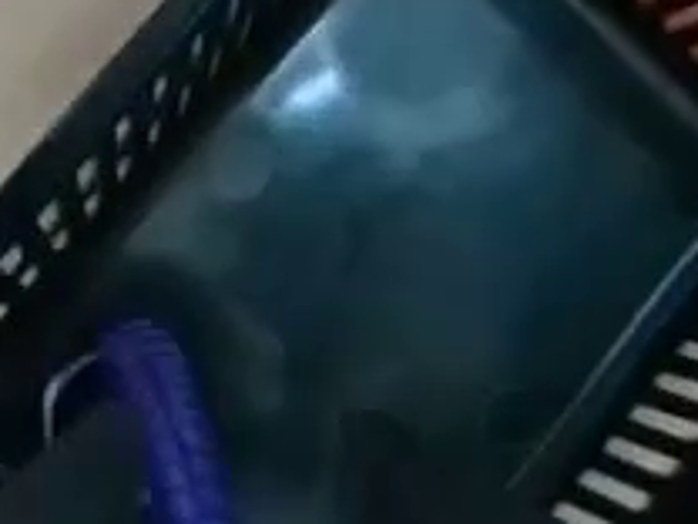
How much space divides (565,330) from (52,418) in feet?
0.276

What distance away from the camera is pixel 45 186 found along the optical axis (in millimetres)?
112

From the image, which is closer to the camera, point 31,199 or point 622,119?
point 31,199

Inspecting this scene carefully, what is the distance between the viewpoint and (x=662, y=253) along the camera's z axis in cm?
19.1

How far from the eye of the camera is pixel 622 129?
0.188 meters

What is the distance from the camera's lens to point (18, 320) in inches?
5.95

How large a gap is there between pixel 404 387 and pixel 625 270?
42 millimetres

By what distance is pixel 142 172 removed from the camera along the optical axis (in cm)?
15.8

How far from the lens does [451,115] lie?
0.178 meters

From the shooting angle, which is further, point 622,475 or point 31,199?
point 622,475

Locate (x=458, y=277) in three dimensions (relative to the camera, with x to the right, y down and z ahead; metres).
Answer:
(0.016, 0.002, 0.179)

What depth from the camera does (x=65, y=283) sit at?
0.156 meters

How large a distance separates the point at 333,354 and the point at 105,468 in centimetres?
8.8

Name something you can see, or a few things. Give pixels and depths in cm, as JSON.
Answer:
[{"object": "black basket", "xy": [488, 193], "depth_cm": 18.0}]

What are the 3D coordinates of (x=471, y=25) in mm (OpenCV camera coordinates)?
(18, -38, 179)

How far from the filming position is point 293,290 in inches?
6.70
